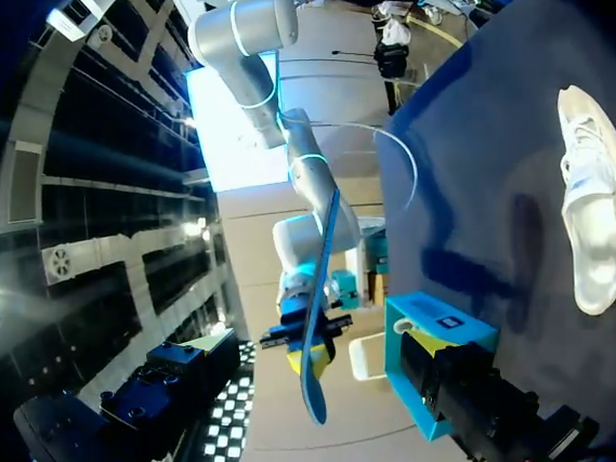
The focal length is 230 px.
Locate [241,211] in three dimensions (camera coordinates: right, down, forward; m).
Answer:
(-0.659, -0.199, 2.218)

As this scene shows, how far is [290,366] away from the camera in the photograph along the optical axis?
233.2 centimetres

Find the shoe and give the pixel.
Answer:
(594,214)

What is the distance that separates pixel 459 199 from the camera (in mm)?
468

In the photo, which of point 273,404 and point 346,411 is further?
point 273,404

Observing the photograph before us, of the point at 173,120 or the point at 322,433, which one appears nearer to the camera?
the point at 322,433

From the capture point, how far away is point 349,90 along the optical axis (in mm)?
2010

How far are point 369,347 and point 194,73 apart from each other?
9.135 ft

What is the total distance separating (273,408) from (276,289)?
4.398ft

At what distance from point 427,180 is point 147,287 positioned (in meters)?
5.111

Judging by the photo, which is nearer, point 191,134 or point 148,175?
point 148,175

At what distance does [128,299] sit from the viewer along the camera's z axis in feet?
10.666

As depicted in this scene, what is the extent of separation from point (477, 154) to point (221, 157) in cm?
168.3

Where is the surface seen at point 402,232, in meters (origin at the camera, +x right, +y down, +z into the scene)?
(0.356, 0.001, 0.818)

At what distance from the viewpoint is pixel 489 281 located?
1.207ft

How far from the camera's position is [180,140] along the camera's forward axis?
5.069 meters

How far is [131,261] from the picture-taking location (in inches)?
137.72

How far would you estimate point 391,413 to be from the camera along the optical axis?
1.599 m
